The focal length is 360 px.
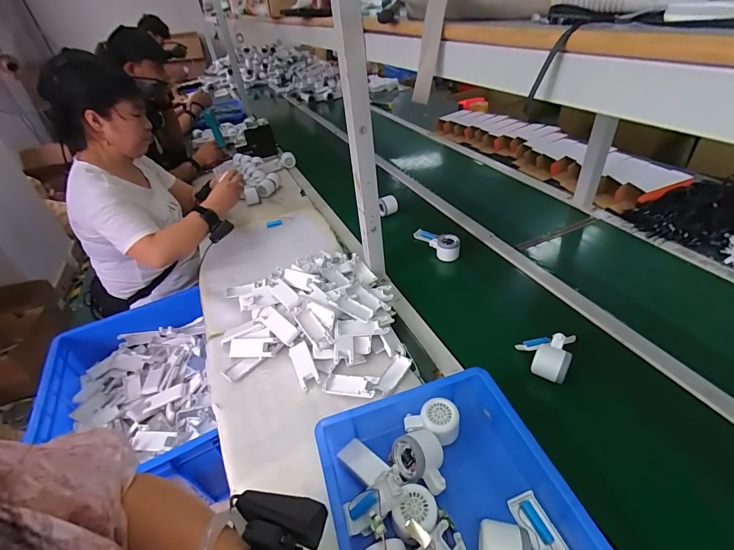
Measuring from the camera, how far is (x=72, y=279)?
3.680 ft

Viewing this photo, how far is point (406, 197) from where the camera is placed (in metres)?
1.219

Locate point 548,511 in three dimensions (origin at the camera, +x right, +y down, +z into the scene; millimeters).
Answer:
(239, 312, 480)

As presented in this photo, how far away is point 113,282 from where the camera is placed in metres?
1.082

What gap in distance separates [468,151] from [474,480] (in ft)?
4.440

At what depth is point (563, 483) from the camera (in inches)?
18.54

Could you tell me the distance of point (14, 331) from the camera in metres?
1.295

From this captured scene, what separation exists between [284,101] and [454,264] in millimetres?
2235

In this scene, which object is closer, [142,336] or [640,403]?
[640,403]

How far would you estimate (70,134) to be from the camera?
95.5 cm

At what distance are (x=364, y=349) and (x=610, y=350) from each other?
19.00 inches

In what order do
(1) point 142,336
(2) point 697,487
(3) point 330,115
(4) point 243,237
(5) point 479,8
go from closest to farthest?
(5) point 479,8 → (2) point 697,487 → (1) point 142,336 → (4) point 243,237 → (3) point 330,115

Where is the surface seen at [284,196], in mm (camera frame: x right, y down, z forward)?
(-307, -289, 1338)

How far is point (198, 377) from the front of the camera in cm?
87.3

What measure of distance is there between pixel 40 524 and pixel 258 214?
1138 millimetres

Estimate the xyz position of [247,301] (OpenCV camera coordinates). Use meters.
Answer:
(-0.269, 0.060, 0.808)

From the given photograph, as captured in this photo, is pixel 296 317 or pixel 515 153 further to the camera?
pixel 515 153

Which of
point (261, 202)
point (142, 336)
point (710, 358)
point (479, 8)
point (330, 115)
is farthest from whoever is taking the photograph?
point (330, 115)

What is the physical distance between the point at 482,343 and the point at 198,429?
0.659 meters

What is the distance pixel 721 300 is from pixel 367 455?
799 mm

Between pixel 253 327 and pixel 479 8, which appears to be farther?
pixel 253 327

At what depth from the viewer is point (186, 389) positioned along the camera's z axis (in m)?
0.864

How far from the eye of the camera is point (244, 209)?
129.4 cm
